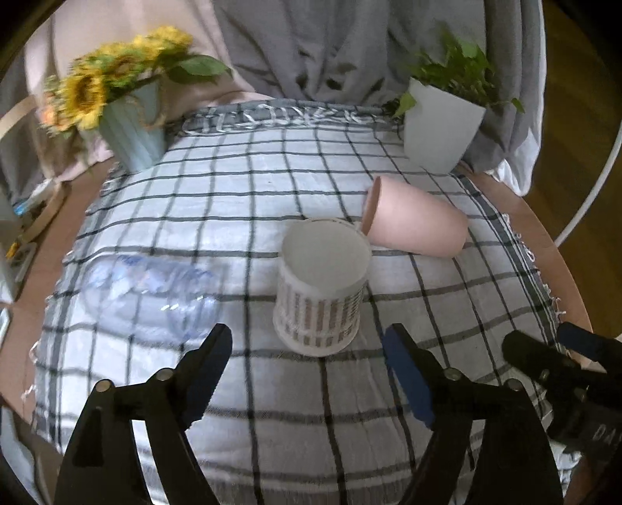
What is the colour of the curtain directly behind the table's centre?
The curtain is grey.
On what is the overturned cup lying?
On the checked cloth.
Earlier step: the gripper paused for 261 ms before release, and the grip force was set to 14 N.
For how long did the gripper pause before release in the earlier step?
261 ms
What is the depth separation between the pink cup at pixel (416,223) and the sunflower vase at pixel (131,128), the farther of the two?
59mm
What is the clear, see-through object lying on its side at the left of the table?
It appears to be a transparent plastic bottle.
